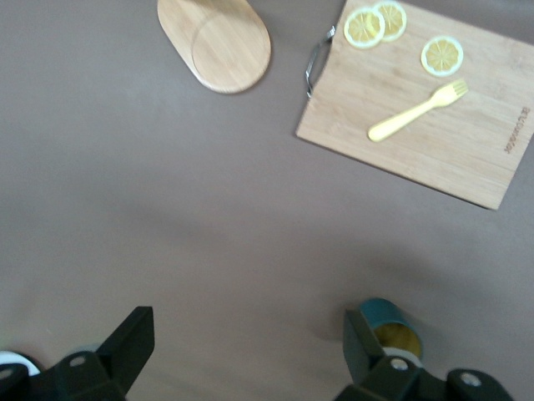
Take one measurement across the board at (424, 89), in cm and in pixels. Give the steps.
Real size ≈ 24.2 cm
Edge pixels: (393, 172), (451, 18)
Apparent size = √((451 − 393)² + (172 − 18)²) = 165 px
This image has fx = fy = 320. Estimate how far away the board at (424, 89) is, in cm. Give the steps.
Distance from the camera = focal length × real size ÷ apparent size = 320 × 24.2 ÷ 165 = 46.9 cm
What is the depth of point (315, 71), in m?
0.515
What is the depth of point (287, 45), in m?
0.517
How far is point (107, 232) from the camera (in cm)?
57.2
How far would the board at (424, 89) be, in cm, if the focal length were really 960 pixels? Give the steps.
Distance from the camera = focal length × real size ÷ apparent size = 960 × 24.2 ÷ 165 = 140.8 cm
